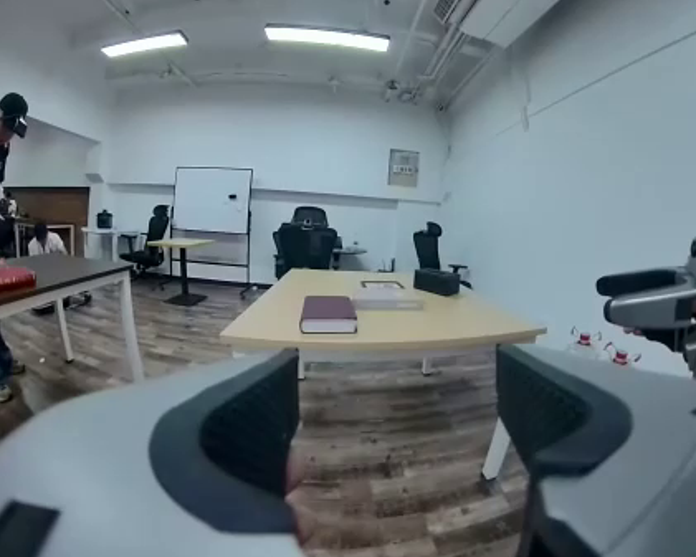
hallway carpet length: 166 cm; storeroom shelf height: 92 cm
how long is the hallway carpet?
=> the hallway carpet is 166 cm long.
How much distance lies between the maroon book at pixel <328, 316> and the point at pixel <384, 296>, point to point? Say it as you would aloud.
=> Thirty centimetres.
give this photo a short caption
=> gripper facing a table in an office
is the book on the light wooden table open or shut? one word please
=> shut
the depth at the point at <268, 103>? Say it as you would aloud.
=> Three hundred five centimetres.
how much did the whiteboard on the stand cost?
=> i can't tell what the whiteboard cost from a photo.
